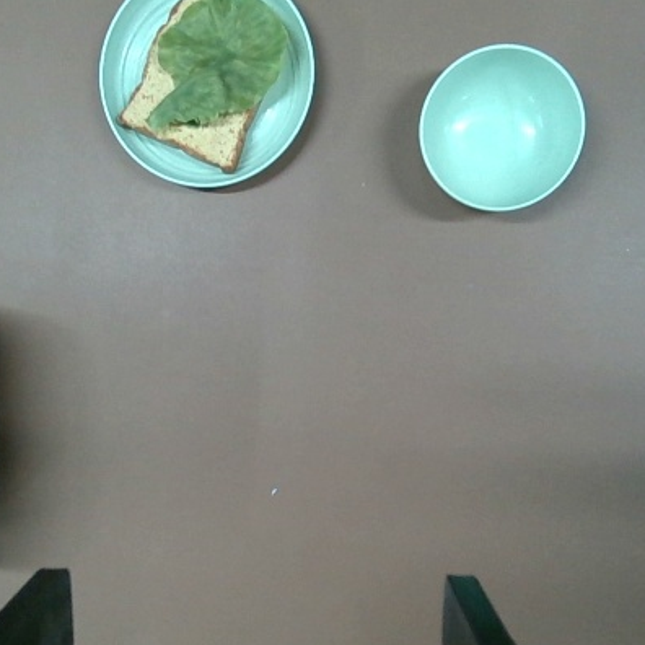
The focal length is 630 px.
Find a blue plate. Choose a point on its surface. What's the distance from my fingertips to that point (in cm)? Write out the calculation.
Where the fingertips would meet: pixel (258, 609), depth ≈ 16.4 cm
Blue plate: pixel (142, 13), depth ≈ 57.7 cm
Ahead = object depth − fingertip depth = 57.7 − 16.4 = 41.3 cm
Right of the fingertips ≈ -13.3 cm
Down from the fingertips ≈ -39.0 cm
Total distance = √(ahead² + right² + down²) = √(41.3² + (-13.3)² + (-39.0)²) = 58.3 cm
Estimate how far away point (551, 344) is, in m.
0.591
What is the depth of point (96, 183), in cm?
61.1
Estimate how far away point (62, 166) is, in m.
0.612
